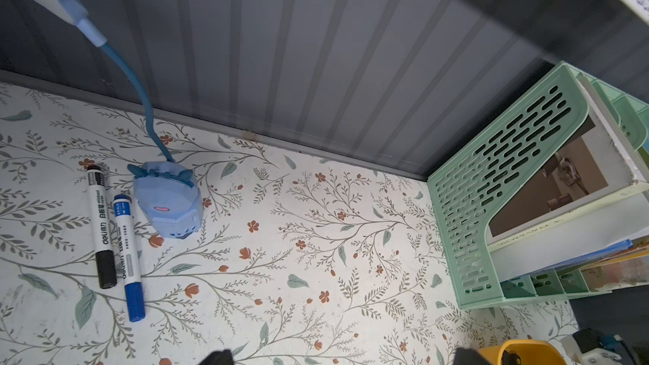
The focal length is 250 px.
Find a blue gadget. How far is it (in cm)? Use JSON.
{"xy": [169, 200], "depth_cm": 25.5}
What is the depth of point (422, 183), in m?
0.537
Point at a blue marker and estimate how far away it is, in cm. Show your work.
Location: (121, 202)
Endpoints: (120, 195), (138, 320)
Apparent size = sqrt((138 - 120)^2 + (320 - 195)^2) = 126 px
Real size: about 14.0 cm
Distance = focal length * real size / apparent size = 250 * 14.0 / 126 = 27.8 cm
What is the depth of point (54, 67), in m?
0.338
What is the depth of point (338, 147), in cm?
49.0
